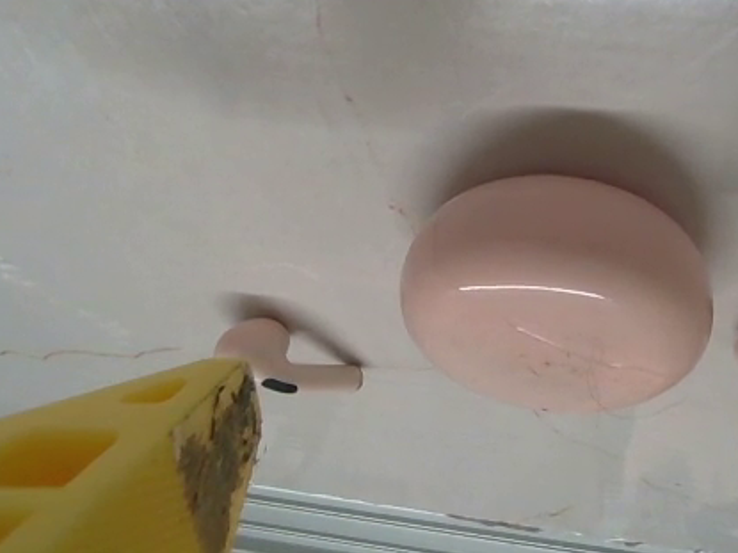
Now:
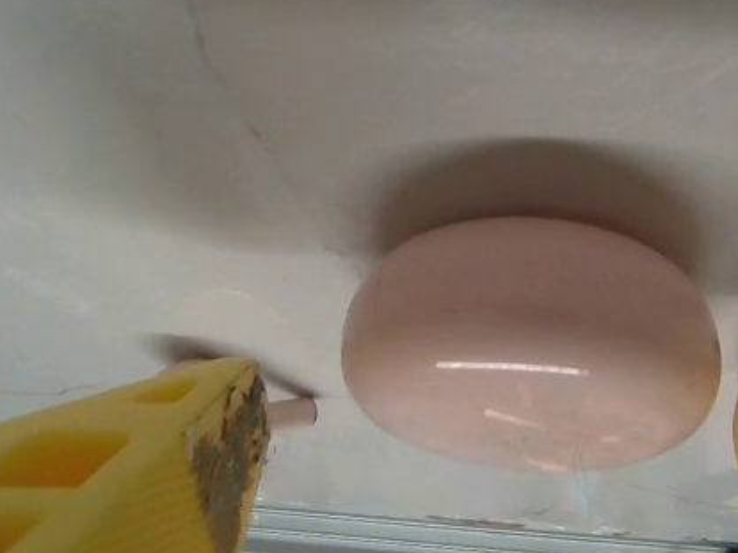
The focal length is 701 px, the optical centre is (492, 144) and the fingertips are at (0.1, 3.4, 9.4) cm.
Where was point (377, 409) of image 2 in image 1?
[427, 330]
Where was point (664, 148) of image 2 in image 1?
[675, 119]
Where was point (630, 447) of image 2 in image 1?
[637, 379]
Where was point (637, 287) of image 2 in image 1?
[646, 231]
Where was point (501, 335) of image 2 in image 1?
[535, 259]
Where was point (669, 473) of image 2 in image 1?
[680, 463]
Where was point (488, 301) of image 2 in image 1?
[526, 231]
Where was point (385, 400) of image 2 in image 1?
[435, 319]
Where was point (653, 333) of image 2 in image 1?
[657, 267]
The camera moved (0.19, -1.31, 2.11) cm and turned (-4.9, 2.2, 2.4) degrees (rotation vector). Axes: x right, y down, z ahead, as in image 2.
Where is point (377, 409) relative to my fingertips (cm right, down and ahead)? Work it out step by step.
Match in image 1: (427, 330)
Lens distortion: small
Corrected for the turn = (427, 330) rotated by (4.9, -2.2, -2.4) degrees = (408, 271)
Parallax in y = 271 − 409 = -138 px
Pixels from centre = 271 − 144 = 127 px
Depth = (focal length × move down − pixels from centre × move ahead) ÷ parallax = (701 × (-1.31) − 127 × 2.11) ÷ (-138) = (-918.31 − 267.97) ÷ (-138) = -1186.28 ÷ (-138) = 8.6 cm
Right of the camera = (x − centre x) × depth ÷ focal length = (377 − 492) × 8.6 ÷ 701 = -1.4 cm
Down from the camera = (y − centre y) × depth ÷ focal length = (409 − 144) × 8.6 ÷ 701 = 3.3 cm
Offset = (right, down, depth) − fingertips = (-1.4, 3.3, 8.6) − (0.1, 3.4, 9.4) = (-1.5, -0.1, -0.8) cm
If I closed now, would that point be between the fingertips? yes
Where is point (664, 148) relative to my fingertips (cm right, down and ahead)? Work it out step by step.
Match in image 1: (675, 119)
Lens distortion: small
Corrected for the turn = (675, 119) rotated by (4.9, -2.2, -2.4) degrees = (645, 52)
Parallax in y = 52 − 148 = -96 px
Pixels from centre = 52 − 144 = -92 px
Depth = (focal length × move down − pixels from centre × move ahead) ÷ parallax = (701 × (-1.31) − (-92) × 2.11) ÷ (-96) = (-918.31 − (-194.12)) ÷ (-96) = -724.19 ÷ (-96) = 7.5 cm
Right of the camera = (x − centre x) × depth ÷ focal length = (664 − 492) × 7.5 ÷ 701 = 1.8 cm
Down from the camera = (y − centre y) × depth ÷ focal length = (148 − 144) × 7.5 ÷ 701 = 0.0 cm
Offset = (right, down, depth) − fingertips = (1.8, 0.0, 7.5) − (0.1, 3.4, 9.4) = (1.7, -3.4, -1.9) cm
If I closed now, would that point be between the fingertips? no
